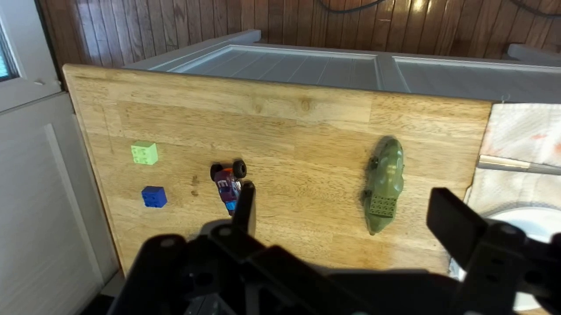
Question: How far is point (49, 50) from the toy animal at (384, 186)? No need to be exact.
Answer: around 1.86 meters

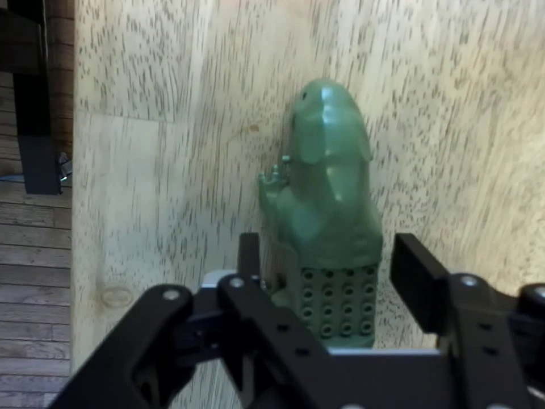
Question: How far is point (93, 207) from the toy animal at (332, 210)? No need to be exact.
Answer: around 0.11 meters

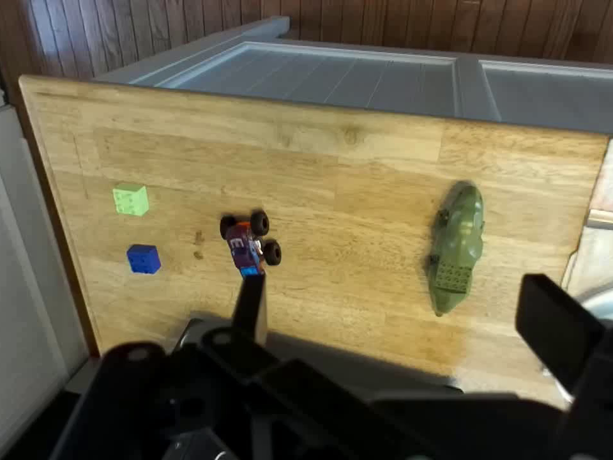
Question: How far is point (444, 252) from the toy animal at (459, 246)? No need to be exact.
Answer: around 0.02 meters

